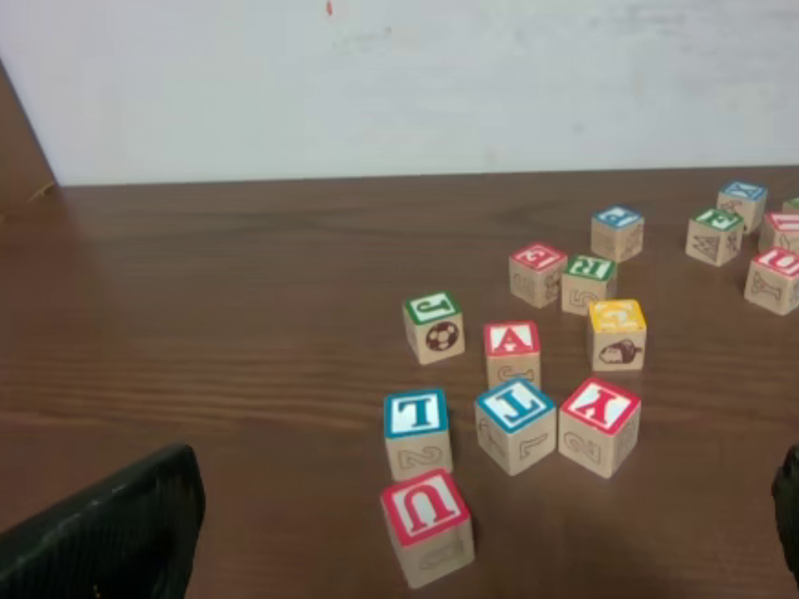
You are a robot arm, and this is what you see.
If you tore the picture into two strips with a vertical tear separating the red-faced cube at (779, 269) from the block at (599, 418), which strip would the red-faced cube at (779, 269) be on, the right or left strip?
A: left
B: right
=> B
Which way does the block at (599, 418) travel if it's shoved inward, toward the photo's middle, left or right?
A: right
B: left
=> B
